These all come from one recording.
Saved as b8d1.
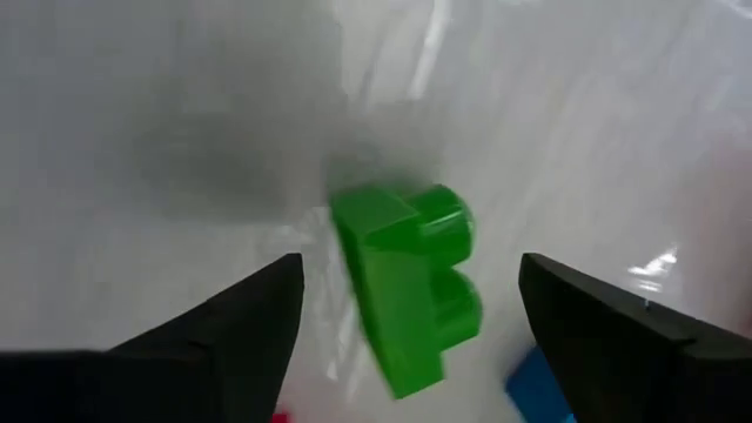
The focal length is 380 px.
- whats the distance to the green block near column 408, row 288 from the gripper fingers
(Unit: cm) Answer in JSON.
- {"value_cm": 0.7}
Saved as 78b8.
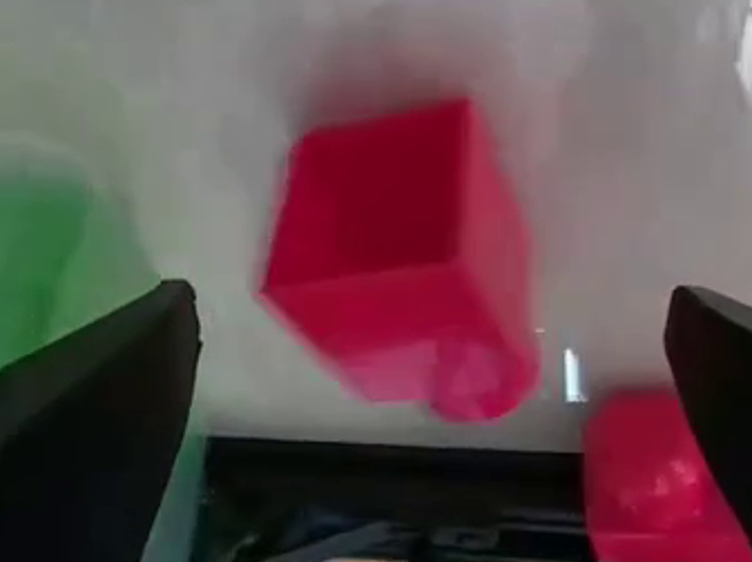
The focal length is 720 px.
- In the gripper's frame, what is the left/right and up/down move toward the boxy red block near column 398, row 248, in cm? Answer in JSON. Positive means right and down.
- {"right_cm": -0.7, "down_cm": -1.2}
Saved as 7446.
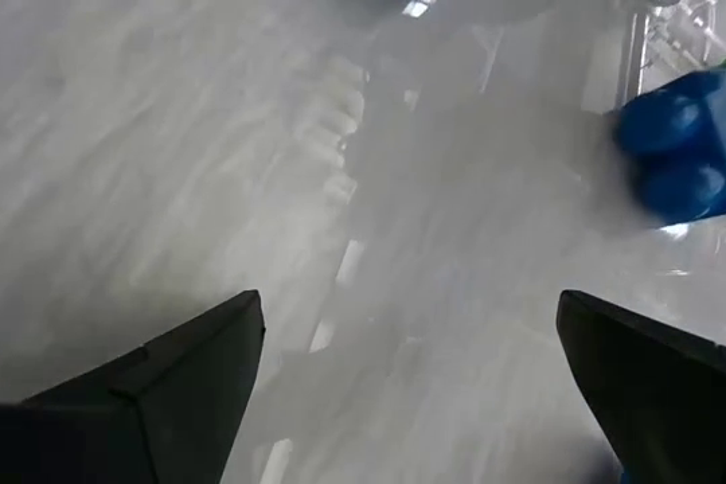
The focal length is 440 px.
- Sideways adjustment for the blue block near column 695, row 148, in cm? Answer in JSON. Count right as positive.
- {"right_cm": 13.3}
